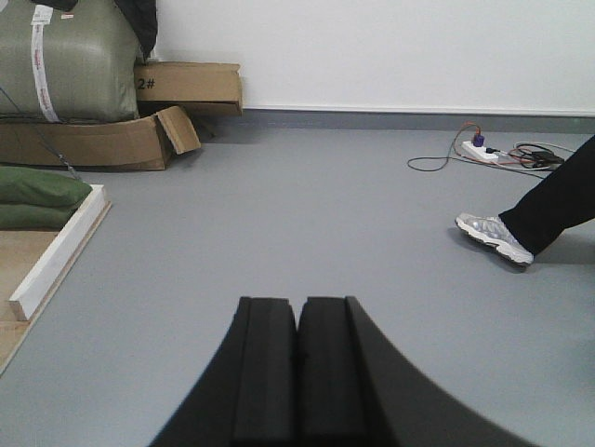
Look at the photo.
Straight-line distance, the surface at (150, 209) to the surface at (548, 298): 146 cm.
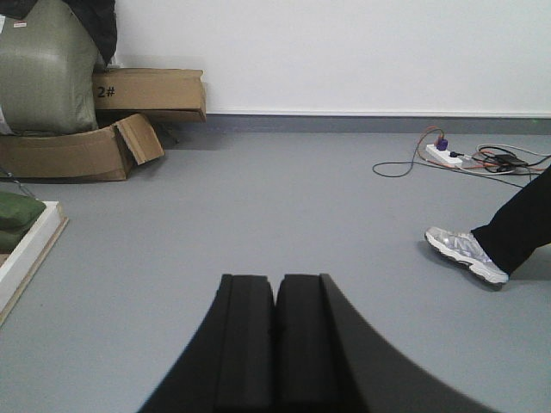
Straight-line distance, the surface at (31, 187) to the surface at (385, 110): 182 cm.
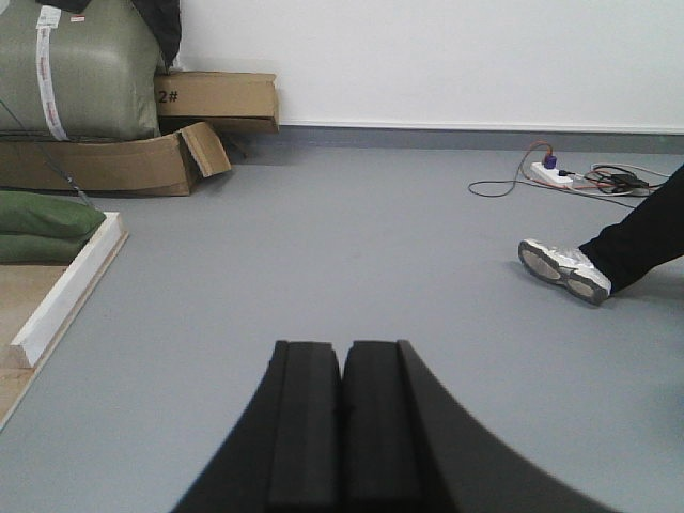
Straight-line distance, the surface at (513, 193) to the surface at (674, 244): 80 cm.
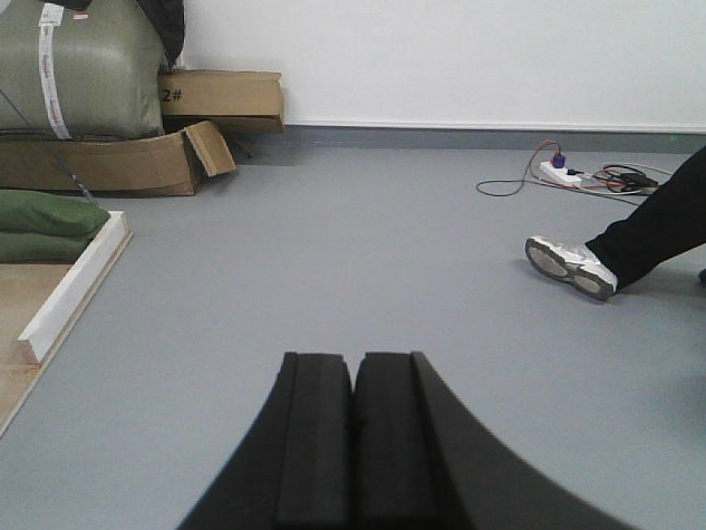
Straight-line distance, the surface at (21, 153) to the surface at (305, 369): 235 cm.
